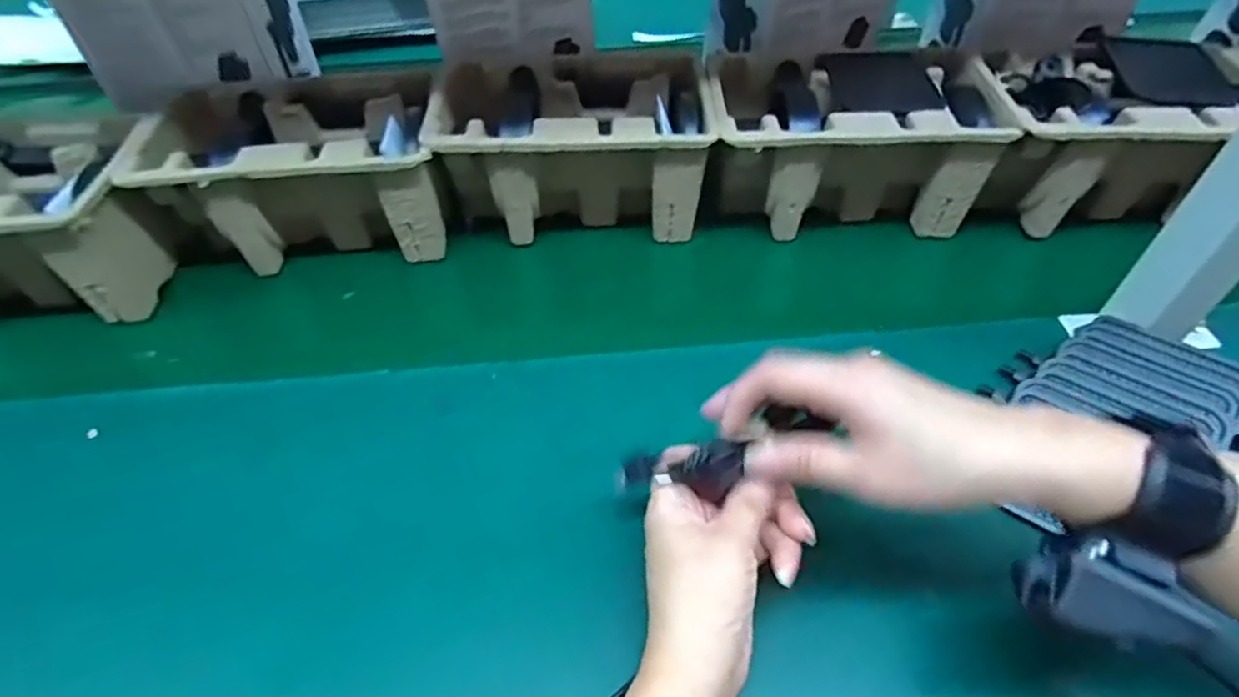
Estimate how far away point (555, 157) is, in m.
0.505
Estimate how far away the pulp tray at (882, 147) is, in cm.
55.8
